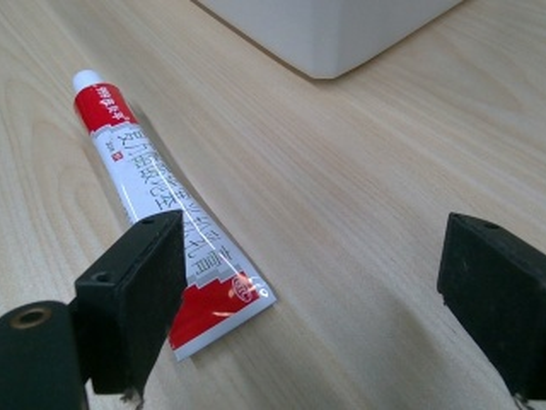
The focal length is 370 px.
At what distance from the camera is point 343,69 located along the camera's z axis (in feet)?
0.555

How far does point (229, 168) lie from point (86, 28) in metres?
0.142

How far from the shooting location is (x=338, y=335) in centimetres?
11.5

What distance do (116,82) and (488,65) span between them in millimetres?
184

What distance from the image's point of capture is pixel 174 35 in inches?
8.14

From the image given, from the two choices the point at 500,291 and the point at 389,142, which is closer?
the point at 500,291

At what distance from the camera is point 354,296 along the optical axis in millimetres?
121

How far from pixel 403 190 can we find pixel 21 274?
0.476 ft

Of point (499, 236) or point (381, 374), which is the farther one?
point (381, 374)

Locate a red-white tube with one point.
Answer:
(162, 205)

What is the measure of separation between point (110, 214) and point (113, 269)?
0.288ft

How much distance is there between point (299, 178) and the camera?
14.9cm

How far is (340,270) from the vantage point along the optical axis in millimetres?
127

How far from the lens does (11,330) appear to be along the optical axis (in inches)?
2.25

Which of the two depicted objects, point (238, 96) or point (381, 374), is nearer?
point (381, 374)

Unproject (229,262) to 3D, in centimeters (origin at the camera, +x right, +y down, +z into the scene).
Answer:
(-1.4, 1.9, 12.1)

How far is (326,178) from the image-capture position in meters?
0.148

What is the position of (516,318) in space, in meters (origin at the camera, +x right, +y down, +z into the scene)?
(0.046, 0.021, 0.069)
